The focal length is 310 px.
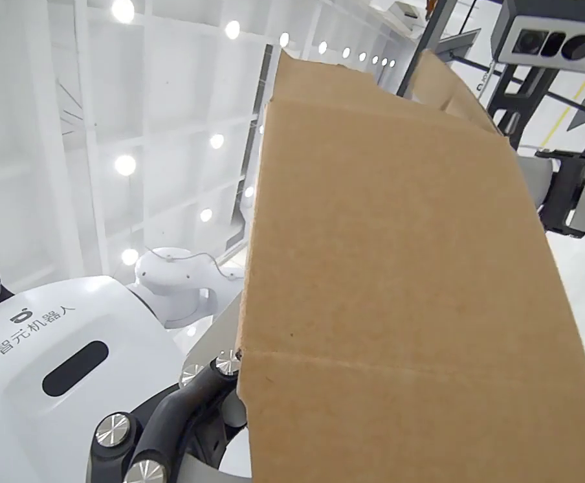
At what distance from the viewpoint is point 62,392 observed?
26.2 centimetres

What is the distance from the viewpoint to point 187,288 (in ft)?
1.654

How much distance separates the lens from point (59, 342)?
27.9 centimetres

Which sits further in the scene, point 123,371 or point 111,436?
point 123,371

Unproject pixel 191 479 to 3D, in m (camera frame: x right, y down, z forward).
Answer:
(-0.020, 0.047, 0.055)

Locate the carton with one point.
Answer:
(406,302)

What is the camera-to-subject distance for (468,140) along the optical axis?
0.089 m

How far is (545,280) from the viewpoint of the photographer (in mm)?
69

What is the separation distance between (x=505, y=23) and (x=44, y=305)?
460 mm

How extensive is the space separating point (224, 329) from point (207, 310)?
1.575ft

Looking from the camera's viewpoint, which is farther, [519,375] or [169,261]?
[169,261]

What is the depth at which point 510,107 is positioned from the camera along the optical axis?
0.250 meters

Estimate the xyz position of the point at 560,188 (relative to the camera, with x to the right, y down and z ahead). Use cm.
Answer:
(16.4, -3.3, 19.4)

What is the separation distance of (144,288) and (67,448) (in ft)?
0.882

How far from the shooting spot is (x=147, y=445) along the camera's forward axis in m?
0.057

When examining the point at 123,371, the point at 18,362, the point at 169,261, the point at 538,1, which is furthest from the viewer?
the point at 169,261

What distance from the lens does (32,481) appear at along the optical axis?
0.710 ft

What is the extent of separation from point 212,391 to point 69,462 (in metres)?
0.284
